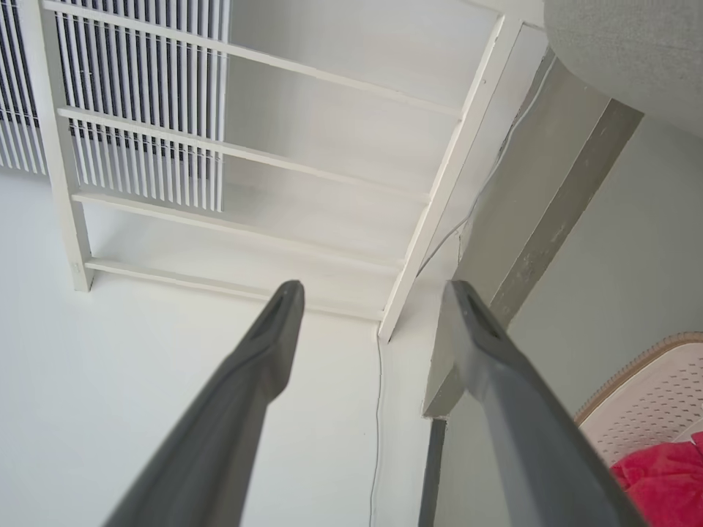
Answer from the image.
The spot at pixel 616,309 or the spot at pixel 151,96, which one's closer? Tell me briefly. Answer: Should be the spot at pixel 616,309.
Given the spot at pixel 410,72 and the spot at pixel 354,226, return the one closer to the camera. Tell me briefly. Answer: The spot at pixel 410,72 is nearer.
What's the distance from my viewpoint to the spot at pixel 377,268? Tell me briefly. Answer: Depth: 1064 mm.
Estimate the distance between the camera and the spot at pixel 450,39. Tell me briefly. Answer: Looks like 816 mm.
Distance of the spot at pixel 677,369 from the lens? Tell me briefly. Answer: Close to 347 mm.
